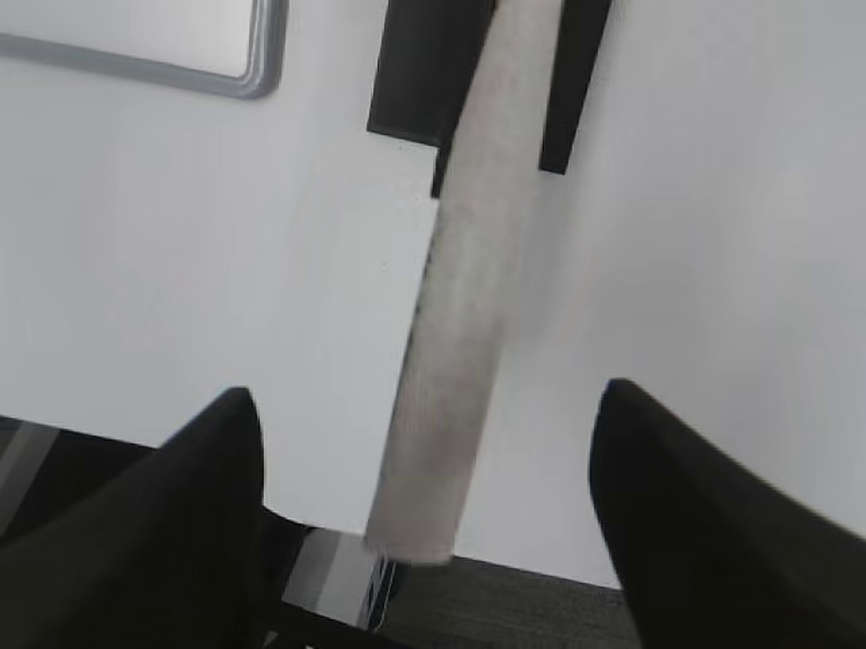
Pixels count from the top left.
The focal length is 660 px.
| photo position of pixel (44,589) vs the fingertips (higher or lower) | Lower. |
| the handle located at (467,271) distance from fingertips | 1.3 inches. |
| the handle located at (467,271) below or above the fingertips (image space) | Above. |
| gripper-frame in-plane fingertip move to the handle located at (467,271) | Right by 0.3 inches, then up by 1.0 inches. |
